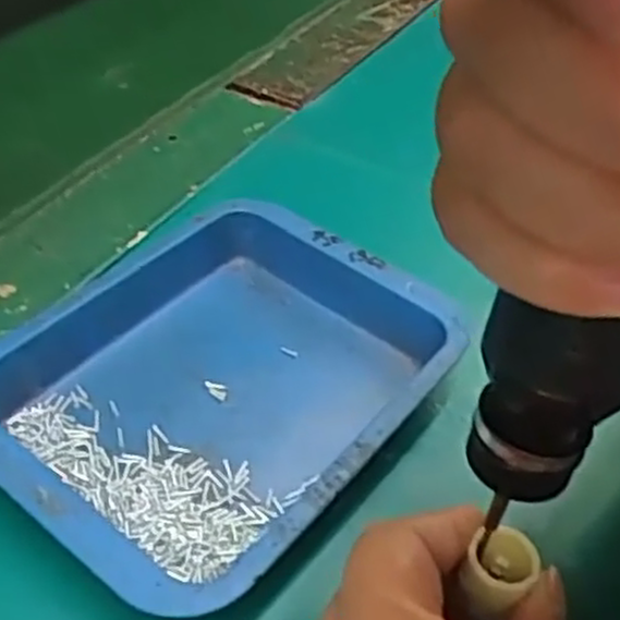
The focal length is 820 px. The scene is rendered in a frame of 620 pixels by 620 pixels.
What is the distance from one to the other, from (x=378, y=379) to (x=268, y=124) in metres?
0.178

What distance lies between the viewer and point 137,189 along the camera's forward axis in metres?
0.378

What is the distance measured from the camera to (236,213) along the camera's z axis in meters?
0.337

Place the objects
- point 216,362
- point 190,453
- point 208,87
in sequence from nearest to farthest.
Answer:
point 190,453
point 216,362
point 208,87

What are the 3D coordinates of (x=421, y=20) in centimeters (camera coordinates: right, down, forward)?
(7.4, -19.2, 54.0)

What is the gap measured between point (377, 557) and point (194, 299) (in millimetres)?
164

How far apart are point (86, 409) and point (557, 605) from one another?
0.525ft

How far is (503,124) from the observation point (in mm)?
131

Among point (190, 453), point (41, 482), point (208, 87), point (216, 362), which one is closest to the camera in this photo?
point (41, 482)

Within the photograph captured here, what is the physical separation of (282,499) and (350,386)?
0.056 metres

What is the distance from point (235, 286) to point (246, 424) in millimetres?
73

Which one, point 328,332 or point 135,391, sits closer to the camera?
point 135,391

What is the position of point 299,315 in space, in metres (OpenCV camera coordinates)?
(-0.004, 0.002, 0.327)

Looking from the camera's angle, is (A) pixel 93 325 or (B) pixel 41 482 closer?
(B) pixel 41 482

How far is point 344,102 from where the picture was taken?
17.87 inches

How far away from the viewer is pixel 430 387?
0.919ft

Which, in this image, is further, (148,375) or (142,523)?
(148,375)

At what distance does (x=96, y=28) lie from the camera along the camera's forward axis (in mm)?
548

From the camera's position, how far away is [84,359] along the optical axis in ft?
0.977

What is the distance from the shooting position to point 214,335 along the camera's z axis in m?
0.314

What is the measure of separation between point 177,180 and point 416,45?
8.44 inches

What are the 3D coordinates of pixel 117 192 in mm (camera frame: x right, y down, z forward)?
(-89, -54, 373)

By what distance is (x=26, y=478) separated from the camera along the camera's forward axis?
0.780 ft
